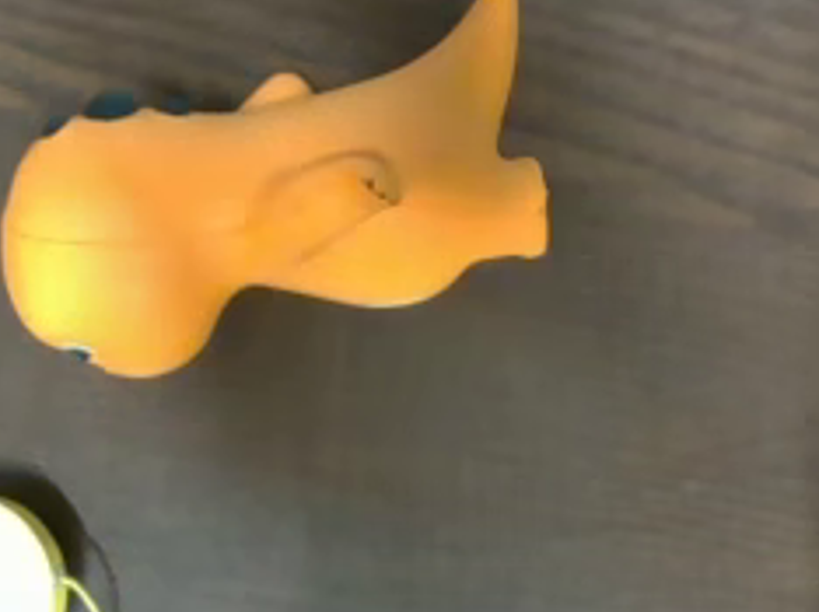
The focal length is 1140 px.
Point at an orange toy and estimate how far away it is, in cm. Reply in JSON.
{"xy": [344, 194], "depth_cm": 26.0}
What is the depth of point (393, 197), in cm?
26.2
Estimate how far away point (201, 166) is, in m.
0.274
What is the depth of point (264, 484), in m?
0.327
